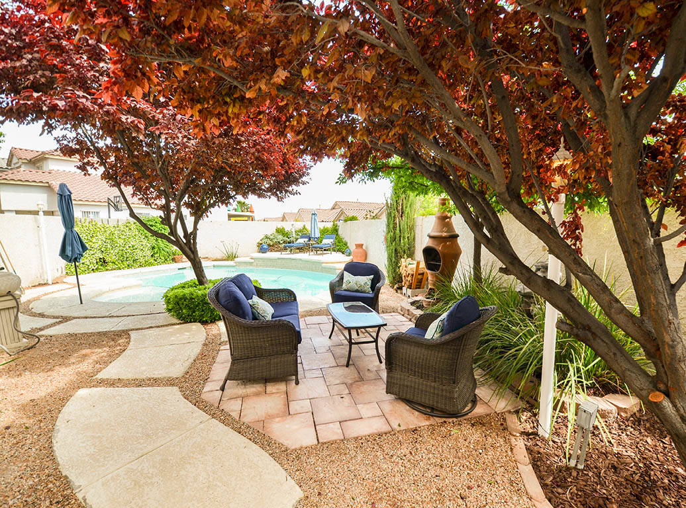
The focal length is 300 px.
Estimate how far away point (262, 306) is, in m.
3.281
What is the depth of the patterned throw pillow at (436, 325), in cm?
267.2
